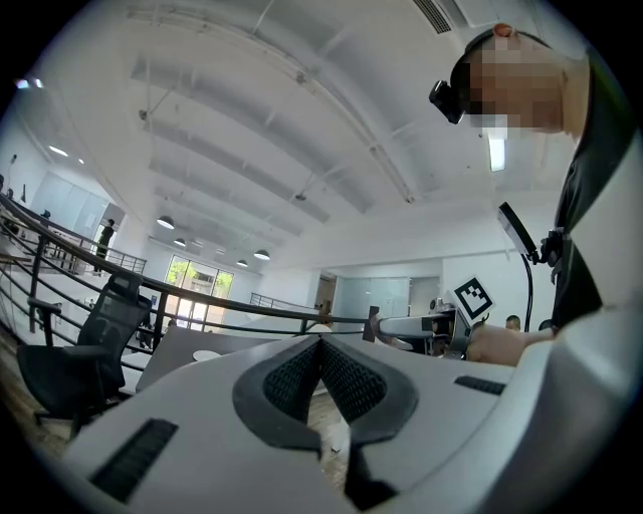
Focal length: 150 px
The spot at (205, 355) is how far from the camera?
=> 2.0 ft.
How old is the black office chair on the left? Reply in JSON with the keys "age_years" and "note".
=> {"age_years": null, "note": "The chair's age can't be told from the photo."}
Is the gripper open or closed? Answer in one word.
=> Closed
Compared with the spot at pixel (247, 309), is the spot at pixel (420, 164) closer to the camera?
=> No.
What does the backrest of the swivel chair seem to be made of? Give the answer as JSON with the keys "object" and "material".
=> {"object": "swivel chair backrest", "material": "mesh fabric"}
